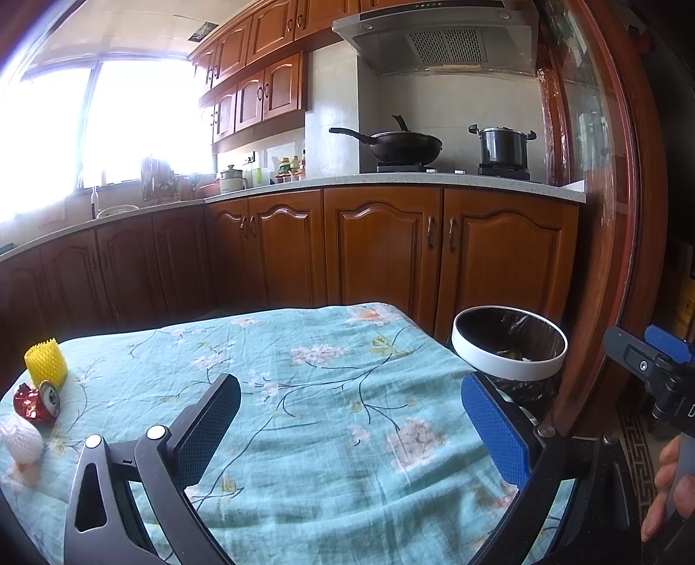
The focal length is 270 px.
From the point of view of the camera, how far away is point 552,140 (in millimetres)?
903

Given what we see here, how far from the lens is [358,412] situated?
0.888 ft

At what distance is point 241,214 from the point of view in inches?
49.68

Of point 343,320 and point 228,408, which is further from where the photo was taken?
point 343,320

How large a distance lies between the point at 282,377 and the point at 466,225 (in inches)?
27.87

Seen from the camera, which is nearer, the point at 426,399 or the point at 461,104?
the point at 426,399

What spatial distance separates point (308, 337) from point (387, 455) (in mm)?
256

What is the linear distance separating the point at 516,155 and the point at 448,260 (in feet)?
1.740

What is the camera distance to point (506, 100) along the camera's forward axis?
0.965 meters

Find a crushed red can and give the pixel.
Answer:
[37,402]

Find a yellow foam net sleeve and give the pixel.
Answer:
(46,363)

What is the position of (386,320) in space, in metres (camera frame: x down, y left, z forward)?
(0.050, -0.062, 0.484)

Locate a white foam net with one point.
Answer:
[20,439]

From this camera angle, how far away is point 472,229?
2.542 feet

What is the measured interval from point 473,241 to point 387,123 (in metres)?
0.969

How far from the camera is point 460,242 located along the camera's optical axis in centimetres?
80.6

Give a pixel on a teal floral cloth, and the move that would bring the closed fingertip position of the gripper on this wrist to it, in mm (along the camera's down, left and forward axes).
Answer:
[330, 391], offset (81, 24, 174)

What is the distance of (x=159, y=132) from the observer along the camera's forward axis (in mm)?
1501

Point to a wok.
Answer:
(400, 146)

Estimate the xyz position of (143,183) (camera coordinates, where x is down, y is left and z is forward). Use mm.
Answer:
(-706, 1345, 1273)

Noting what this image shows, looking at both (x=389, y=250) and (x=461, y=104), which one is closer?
(x=389, y=250)

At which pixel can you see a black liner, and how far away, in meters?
[509,346], 0.456 meters

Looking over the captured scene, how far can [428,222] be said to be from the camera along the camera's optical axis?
834 mm
